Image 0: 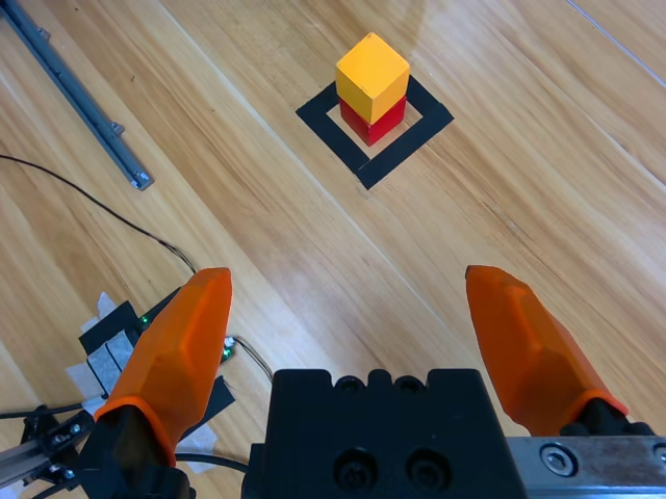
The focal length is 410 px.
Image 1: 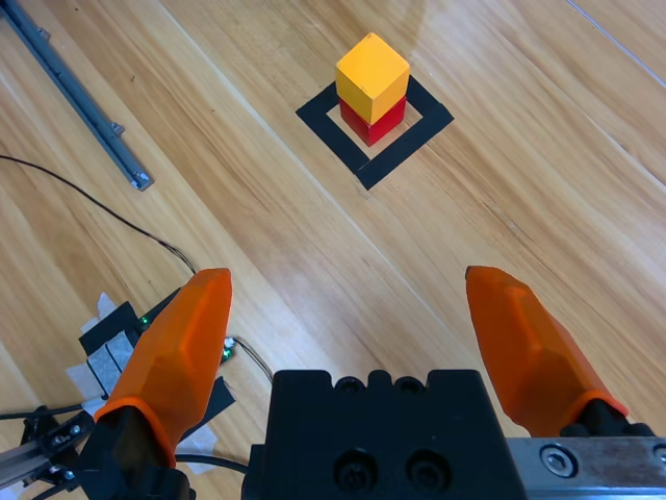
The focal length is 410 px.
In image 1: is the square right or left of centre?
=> right
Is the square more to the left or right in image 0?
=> right
